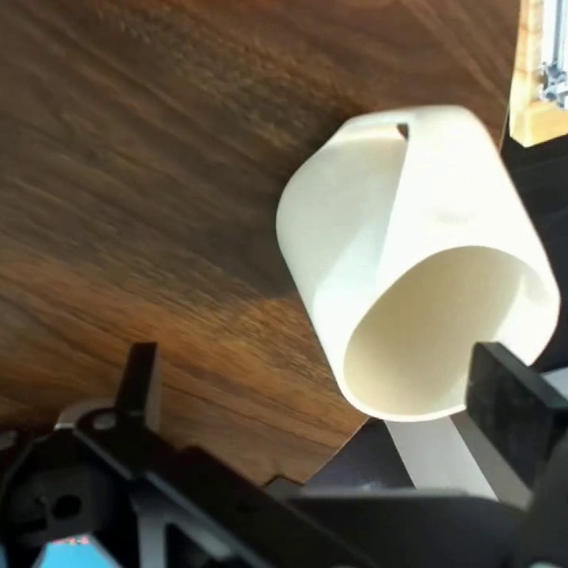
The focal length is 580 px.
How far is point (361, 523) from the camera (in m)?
0.09
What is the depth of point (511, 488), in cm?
173.2
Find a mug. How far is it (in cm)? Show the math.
Pixel: (353, 212)
Endpoints: (305, 308), (527, 213)
Apparent size = √((527 - 305)² + (308 - 213)²) = 241 px
Actual size ≈ 7.8 cm
Depth = focal length × actual size / apparent size = 580 × 7.8 / 241 = 18.8 cm
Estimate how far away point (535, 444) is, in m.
0.13
